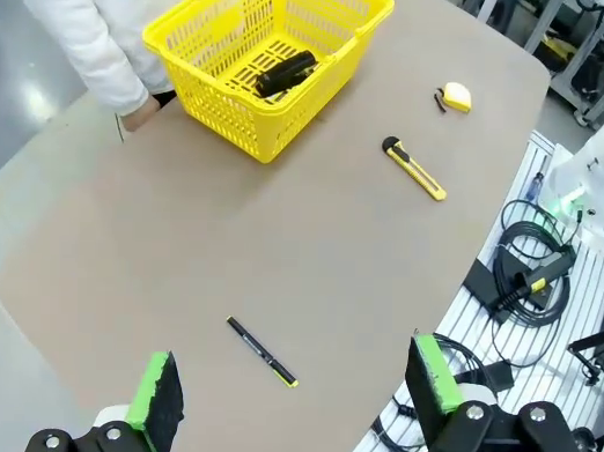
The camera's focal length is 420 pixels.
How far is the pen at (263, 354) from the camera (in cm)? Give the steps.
True size: about 13.4 cm
Opposite edges: (227, 318), (295, 386)
Size in pixels = sqrt((295 - 227)^2 + (386 - 318)^2) = 96 px
Depth = focal length * true size / size in pixels = 420 * 13.4 / 96 = 58.6 cm
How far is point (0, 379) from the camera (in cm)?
133.5
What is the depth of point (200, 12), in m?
0.610
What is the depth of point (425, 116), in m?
0.741
